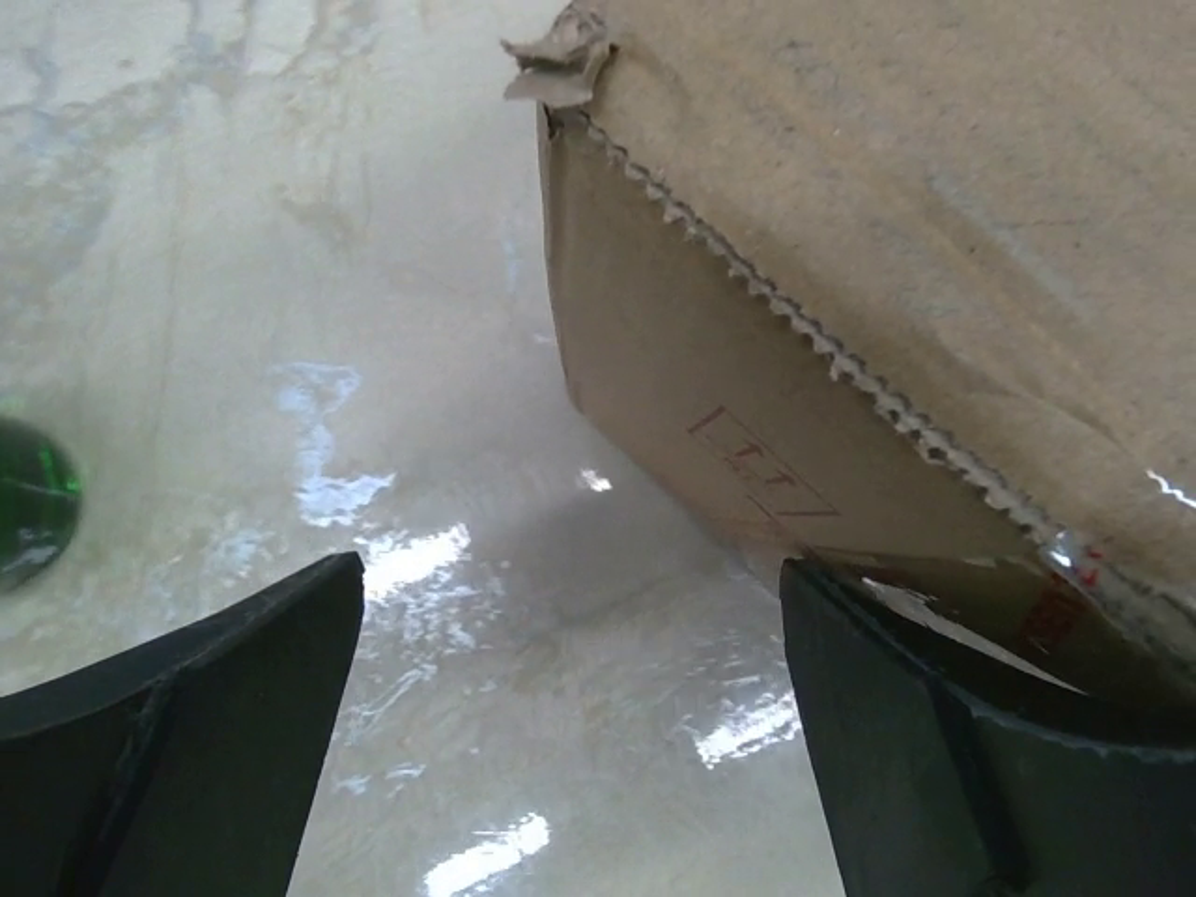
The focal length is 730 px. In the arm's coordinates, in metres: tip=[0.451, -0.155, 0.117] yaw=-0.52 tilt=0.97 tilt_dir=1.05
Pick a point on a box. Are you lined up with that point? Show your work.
Box: at (873, 281)
Going straight down, the gripper lands at: (580, 565)
Gap right in the picture ≈ 0.036 m
Gap up in the picture ≈ 0.034 m
Picture right, in the arm's axes = (cos(yaw), sin(yaw)) = (cos(-0.52), sin(-0.52)) = (0.868, -0.497)
Picture up, in the arm's axes = (-sin(yaw), cos(yaw)) = (0.497, 0.868)
Move = gap right × picture right + gap up × picture up = 0.036 × (0.868, -0.497) + 0.034 × (0.497, 0.868) = (0.048, 0.012) m
Target = tip + move = (0.451, -0.155) + (0.048, 0.012) = (0.499, -0.143) m
Distance to move = √(0.048² + 0.012²) = 0.049 m
Lined up (within 0.02 m)? 0.049 ≥ 0.02, so no
